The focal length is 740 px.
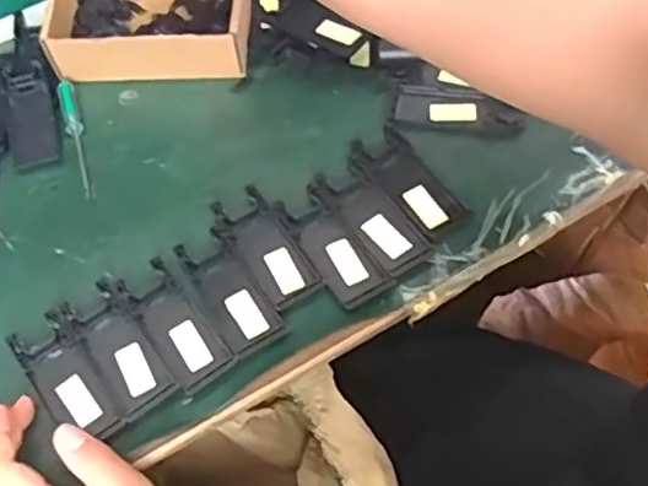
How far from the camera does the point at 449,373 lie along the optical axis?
0.644 metres

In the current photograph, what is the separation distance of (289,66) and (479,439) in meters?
0.349

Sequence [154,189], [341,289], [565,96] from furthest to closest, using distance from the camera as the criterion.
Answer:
1. [154,189]
2. [341,289]
3. [565,96]

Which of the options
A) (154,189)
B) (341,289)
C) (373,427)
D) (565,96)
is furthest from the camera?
(373,427)

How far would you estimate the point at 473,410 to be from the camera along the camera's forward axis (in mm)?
630

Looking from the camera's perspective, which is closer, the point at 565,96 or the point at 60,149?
the point at 565,96

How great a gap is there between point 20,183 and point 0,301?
0.351ft

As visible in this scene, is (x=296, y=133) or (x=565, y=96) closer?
(x=565, y=96)

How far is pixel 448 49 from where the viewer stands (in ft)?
1.549

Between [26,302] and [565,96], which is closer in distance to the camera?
[565,96]

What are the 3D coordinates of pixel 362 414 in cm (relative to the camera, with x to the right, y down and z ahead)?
(3.4, 15.0, 64.7)

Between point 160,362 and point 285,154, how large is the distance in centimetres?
19.5

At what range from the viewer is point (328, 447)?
62.7 centimetres

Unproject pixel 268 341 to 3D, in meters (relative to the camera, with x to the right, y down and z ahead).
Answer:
(-0.036, 0.064, 0.476)

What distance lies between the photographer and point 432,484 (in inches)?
24.70

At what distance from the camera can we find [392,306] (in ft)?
1.628

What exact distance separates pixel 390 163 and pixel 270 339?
16.7cm

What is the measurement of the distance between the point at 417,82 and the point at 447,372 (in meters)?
0.248

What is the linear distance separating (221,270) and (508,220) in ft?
0.680

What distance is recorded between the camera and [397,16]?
476 mm

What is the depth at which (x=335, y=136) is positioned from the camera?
0.582 metres

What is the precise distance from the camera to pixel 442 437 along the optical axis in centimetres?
63.0

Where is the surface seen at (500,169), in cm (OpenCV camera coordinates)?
(13.4, -5.6, 56.8)
